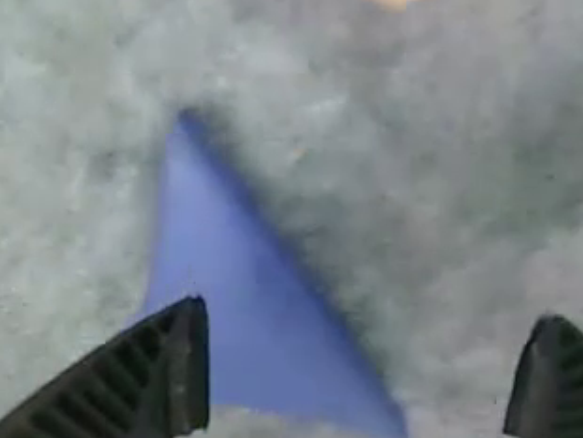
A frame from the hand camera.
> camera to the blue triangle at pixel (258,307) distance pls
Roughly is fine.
About 15 centimetres
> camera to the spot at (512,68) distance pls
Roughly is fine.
About 13 centimetres
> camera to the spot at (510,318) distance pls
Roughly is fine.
About 15 centimetres
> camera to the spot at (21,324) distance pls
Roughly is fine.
About 15 centimetres
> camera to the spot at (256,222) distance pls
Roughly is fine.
About 14 centimetres
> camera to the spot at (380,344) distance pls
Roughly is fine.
About 15 centimetres
